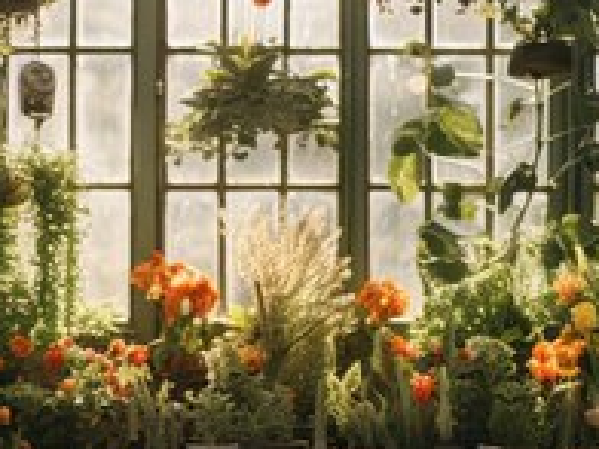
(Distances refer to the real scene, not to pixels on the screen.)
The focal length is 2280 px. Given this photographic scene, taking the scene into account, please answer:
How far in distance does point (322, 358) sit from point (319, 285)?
0.83ft

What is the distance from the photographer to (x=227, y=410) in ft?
24.8

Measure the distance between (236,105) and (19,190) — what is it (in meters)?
0.81

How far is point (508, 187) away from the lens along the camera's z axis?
789 cm

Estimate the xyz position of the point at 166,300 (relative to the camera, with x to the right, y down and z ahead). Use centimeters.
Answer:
(-46, 26, 784)

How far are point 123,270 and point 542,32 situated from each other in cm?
198

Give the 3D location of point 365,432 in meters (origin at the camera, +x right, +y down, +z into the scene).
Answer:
(0.22, 0.69, 7.59)

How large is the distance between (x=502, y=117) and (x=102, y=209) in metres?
1.51

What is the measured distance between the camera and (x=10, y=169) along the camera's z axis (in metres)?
7.90

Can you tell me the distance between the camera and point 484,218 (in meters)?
8.35

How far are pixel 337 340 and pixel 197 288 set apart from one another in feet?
1.80

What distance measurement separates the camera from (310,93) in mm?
7896

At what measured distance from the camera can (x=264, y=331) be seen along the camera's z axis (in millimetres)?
7870

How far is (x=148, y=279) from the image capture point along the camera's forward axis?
7.85 metres

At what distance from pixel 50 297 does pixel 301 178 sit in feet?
3.47

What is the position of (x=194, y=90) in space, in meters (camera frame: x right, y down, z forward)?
(-0.38, -0.48, 8.10)

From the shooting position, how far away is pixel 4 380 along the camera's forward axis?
7739mm

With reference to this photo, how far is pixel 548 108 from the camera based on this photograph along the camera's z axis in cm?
835
